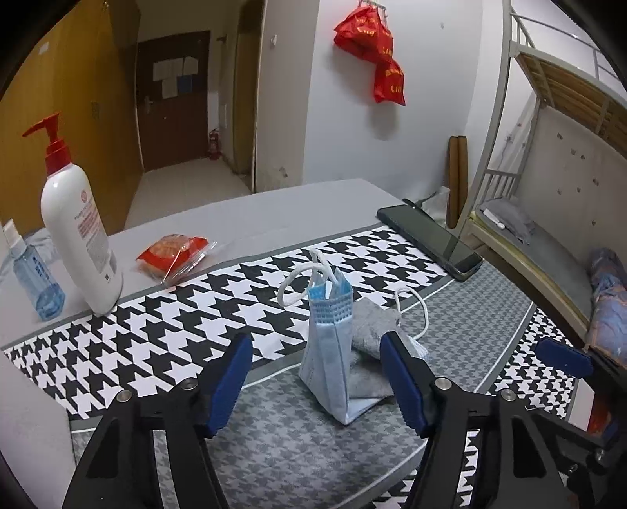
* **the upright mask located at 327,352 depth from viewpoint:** 11.4 cm
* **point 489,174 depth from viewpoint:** 103.3 cm
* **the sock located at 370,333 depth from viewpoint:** 15.4 cm
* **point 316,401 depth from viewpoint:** 15.0 cm
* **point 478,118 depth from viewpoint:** 144.6 cm
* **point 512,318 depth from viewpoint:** 21.9 cm
